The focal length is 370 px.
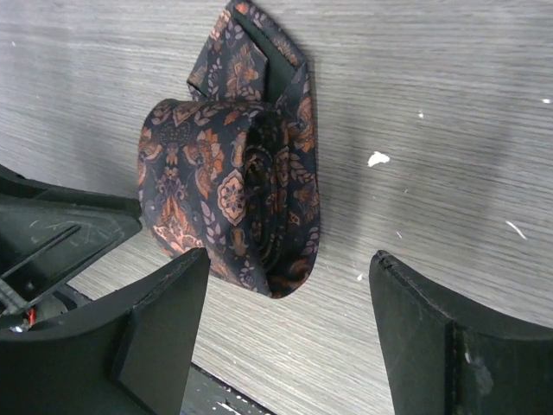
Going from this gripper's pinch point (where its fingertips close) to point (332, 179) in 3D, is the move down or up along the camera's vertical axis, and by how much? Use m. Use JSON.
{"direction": "up", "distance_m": 0.034}

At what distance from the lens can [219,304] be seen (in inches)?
10.23

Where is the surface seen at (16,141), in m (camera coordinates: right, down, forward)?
(-0.239, -0.061, 0.353)

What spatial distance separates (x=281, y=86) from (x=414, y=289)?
122 mm

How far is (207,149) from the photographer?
15.5 cm

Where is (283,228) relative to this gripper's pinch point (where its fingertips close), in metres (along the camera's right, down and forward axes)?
(0.000, -0.009, 0.042)

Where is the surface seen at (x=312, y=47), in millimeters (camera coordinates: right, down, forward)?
(17, -75, 175)

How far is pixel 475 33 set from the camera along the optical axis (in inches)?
5.42

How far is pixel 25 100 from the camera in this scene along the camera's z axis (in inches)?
12.78

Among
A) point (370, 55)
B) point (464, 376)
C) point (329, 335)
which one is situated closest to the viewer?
point (464, 376)

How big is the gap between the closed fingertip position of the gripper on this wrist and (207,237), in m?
0.04

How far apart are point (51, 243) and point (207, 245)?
122 mm

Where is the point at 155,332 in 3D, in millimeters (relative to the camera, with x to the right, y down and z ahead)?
(-31, 32, 95)

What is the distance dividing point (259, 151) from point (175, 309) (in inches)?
3.27

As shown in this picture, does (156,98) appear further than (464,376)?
Yes

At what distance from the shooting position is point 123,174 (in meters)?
0.28

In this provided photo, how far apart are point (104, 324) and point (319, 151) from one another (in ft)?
0.44

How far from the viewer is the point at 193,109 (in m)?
0.17

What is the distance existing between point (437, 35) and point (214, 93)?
11.1 cm

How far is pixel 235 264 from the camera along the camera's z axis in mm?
162

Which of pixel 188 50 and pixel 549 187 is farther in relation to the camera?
pixel 188 50

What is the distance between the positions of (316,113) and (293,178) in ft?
0.11

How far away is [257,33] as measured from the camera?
0.604ft

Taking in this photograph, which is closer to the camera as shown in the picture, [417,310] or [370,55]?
[417,310]

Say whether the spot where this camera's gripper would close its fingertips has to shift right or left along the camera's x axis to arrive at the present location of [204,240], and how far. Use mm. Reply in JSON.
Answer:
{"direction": "left", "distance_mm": 35}

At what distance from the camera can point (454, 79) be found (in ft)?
0.48

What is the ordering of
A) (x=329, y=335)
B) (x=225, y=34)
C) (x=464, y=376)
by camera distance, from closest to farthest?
(x=464, y=376) < (x=225, y=34) < (x=329, y=335)
